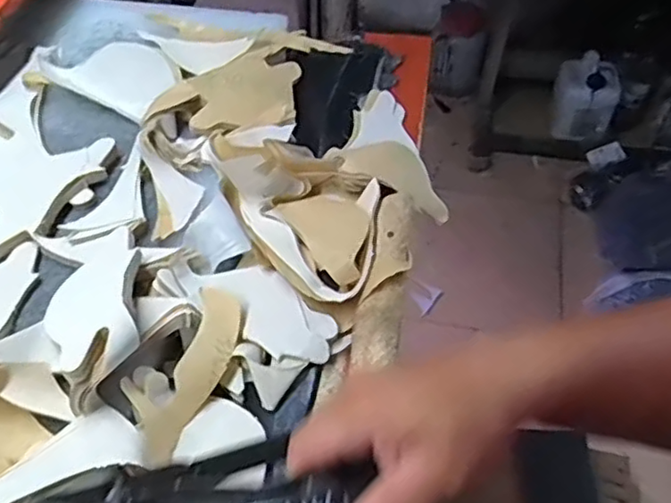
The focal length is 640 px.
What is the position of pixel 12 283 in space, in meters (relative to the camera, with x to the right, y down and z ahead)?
(-0.301, 0.030, 0.594)

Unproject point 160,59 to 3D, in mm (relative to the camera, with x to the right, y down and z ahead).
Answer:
(-210, -230, 765)

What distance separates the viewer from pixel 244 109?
721 millimetres

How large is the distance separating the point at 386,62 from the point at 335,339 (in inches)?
15.91

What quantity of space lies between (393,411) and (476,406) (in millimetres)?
39

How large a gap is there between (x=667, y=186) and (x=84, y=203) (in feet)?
4.818

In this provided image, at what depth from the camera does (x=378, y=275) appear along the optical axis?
593 mm

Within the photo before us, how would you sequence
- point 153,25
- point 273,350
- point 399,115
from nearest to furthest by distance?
point 273,350 < point 399,115 < point 153,25

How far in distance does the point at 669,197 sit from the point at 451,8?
910 mm

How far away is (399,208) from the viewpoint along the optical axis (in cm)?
63.0

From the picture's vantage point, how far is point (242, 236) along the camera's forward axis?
2.067 ft

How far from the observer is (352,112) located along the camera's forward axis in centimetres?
75.5

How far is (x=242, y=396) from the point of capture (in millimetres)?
558

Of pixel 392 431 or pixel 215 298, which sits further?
pixel 215 298

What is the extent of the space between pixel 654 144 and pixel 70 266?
194.8 centimetres

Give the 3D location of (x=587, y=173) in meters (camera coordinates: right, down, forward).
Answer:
(0.814, -0.252, 2.094)

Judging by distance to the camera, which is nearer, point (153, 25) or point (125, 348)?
point (125, 348)

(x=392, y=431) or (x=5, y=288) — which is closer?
(x=392, y=431)

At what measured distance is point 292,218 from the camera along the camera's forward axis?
636 millimetres

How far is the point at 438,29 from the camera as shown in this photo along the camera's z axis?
2150mm

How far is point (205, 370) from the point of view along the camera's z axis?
55.1 centimetres

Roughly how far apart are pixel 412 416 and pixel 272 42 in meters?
0.610

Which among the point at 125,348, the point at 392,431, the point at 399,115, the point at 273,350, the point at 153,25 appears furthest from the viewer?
the point at 153,25
